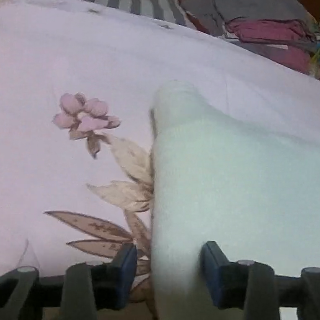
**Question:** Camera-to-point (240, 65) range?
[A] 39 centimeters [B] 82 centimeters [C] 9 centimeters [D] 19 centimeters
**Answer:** [A]

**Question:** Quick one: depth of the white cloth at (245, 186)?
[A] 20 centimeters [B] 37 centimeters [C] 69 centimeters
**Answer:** [A]

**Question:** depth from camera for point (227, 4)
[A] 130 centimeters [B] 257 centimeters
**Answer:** [A]

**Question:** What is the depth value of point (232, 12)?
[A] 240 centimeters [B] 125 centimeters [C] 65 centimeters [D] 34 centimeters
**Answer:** [B]

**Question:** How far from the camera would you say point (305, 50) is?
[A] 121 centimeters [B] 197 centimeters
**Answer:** [A]

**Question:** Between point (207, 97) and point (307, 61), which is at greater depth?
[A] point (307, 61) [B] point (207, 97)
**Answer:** [A]

